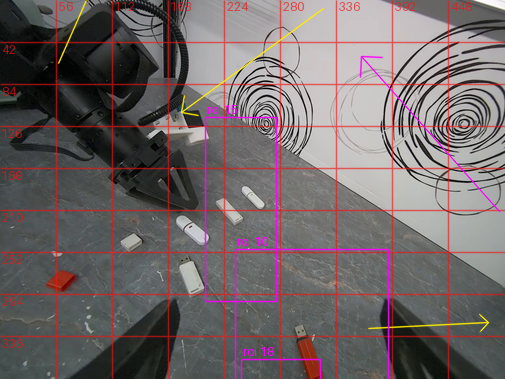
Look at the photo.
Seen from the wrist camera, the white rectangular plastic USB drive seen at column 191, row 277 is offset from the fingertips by 0.115 meters left.
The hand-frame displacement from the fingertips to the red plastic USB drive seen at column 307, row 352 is 0.031 meters right, 0.182 meters down and 0.079 meters forward.
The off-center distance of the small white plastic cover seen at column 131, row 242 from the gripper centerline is 0.197 meters left.
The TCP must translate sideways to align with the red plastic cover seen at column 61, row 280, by 0.233 meters left.
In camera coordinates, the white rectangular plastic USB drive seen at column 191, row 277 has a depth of 0.269 meters.
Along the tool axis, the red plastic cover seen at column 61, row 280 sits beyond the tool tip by 0.095 meters.
